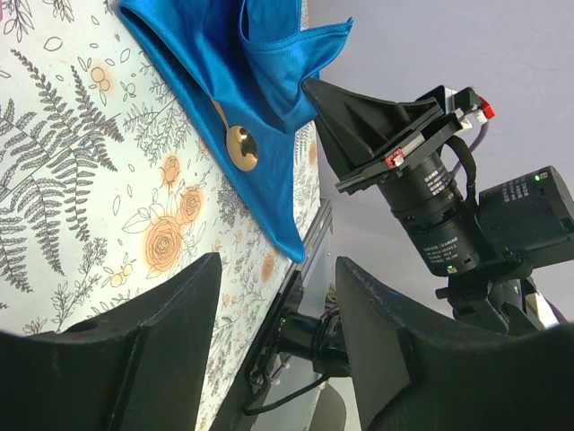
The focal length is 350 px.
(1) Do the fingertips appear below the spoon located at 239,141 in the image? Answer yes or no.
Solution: Yes.
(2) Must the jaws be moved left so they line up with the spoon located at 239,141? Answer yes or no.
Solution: Yes.
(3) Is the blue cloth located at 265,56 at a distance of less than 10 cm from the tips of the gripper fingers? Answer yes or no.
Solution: No.
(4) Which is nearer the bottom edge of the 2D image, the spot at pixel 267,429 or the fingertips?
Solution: The spot at pixel 267,429.
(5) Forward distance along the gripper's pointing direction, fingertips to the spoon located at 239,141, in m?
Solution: Approx. 0.179 m.
